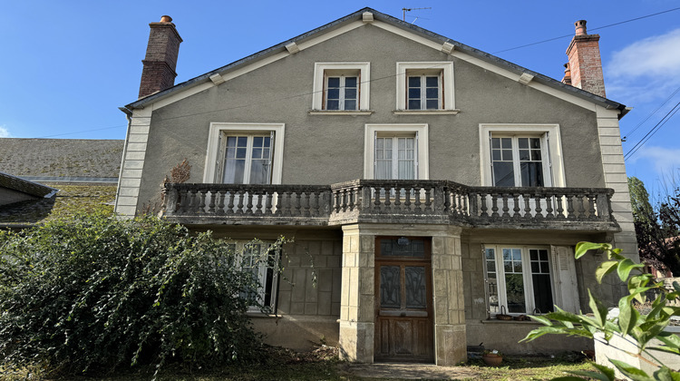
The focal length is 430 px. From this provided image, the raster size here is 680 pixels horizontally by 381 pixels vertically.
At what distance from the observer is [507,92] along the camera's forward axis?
11695 mm

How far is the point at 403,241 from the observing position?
31.3 feet

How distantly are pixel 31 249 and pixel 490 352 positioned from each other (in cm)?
956

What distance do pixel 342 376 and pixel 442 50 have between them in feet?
29.7

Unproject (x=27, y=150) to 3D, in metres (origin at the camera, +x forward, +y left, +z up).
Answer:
(19.97, 14.66, 1.89)

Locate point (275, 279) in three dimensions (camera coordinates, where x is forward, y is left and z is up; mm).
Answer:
(10773, 1641, -2261)

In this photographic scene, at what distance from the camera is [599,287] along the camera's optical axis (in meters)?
10.1

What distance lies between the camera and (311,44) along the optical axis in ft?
41.0

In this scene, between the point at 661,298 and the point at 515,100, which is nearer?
the point at 661,298

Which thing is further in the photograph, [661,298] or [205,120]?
[205,120]

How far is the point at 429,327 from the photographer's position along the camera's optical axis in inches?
356

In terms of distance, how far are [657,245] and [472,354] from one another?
1002cm

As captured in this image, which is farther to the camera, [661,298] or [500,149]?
[500,149]

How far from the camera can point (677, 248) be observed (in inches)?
512

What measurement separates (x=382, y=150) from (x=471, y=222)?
10.7 ft

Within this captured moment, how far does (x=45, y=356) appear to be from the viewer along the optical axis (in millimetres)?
7473

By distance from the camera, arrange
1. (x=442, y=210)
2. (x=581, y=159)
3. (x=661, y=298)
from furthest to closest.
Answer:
(x=581, y=159), (x=442, y=210), (x=661, y=298)

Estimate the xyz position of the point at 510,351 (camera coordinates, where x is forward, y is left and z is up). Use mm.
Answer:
(9977, -3985, -3773)

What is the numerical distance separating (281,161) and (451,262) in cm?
516

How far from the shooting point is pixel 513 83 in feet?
38.5

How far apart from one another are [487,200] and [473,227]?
1.18m

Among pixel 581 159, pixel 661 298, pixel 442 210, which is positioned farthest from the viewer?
pixel 581 159

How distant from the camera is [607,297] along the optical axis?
10.1 meters
